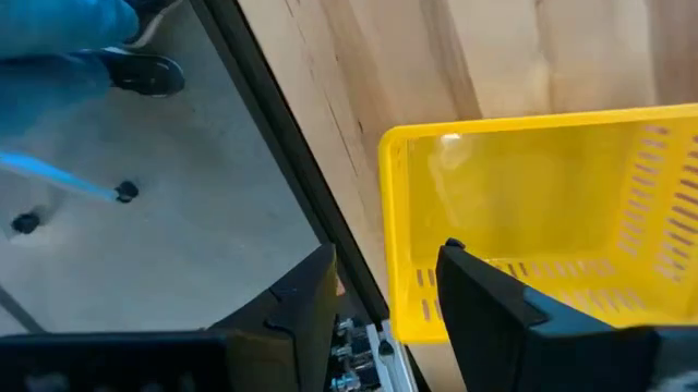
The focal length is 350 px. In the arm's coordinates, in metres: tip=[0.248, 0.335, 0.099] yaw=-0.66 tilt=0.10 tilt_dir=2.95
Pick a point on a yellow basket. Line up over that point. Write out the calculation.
Yellow basket: at (561, 191)
Where the gripper would land: (389, 161)
Gap right in the picture ~ 0.102 m
Gap up in the picture ~ -0.017 m
Picture right, in the arm's axes = (cos(yaw), sin(yaw)) = (cos(-0.66), sin(-0.66)) = (0.790, -0.613)
Picture up, in the arm's axes = (-sin(yaw), cos(yaw)) = (0.613, 0.790)
Move = gap right * picture right + gap up * picture up = 0.102 * (0.790, -0.613) + (-0.017) * (0.613, 0.790) = (0.070, -0.076) m
Goal = tip + move = (0.248, 0.335) + (0.070, -0.076) = (0.318, 0.259) m
Length of the move = sqrt(0.070**2 + (-0.076)**2) = 0.103 m
Lined up before moving (within 0.02 m)? 0.103 >= 0.02, so no
